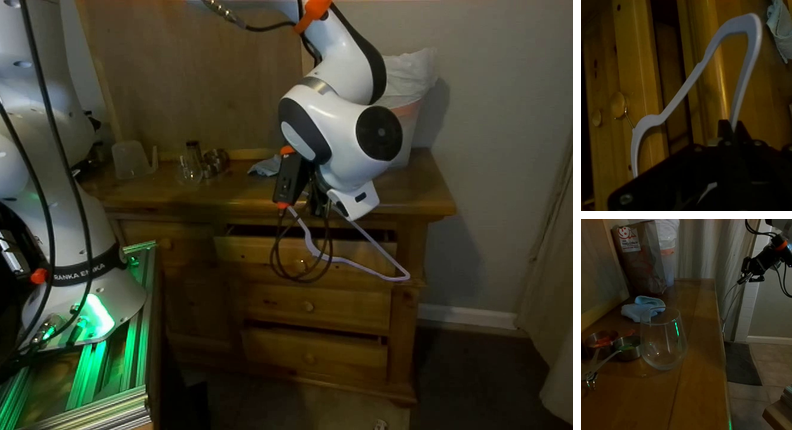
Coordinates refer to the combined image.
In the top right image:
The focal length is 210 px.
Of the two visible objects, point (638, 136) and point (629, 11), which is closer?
point (638, 136)

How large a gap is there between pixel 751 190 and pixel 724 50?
0.240m

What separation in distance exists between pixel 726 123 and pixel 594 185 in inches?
21.93

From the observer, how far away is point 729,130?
0.147 meters

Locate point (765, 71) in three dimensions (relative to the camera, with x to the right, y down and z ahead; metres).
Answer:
(0.150, -0.064, 0.405)

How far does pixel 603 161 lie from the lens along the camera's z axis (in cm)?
55.8

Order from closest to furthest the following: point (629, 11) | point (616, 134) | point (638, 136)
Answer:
1. point (638, 136)
2. point (629, 11)
3. point (616, 134)

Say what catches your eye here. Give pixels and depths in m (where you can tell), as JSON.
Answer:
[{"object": "straight bar", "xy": [744, 76]}, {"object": "knob", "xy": [617, 104], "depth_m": 0.367}]

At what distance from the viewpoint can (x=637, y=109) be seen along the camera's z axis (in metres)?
0.347

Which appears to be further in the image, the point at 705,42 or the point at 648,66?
the point at 648,66

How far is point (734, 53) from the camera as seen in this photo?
31.3 cm

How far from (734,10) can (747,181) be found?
1.031ft

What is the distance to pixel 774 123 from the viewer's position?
1.298 ft

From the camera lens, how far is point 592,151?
60.0cm

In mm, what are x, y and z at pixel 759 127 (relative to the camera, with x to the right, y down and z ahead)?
(116, 34, 339)

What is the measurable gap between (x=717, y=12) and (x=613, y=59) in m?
0.211

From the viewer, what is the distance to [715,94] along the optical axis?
285 millimetres

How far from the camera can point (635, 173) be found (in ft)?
1.102
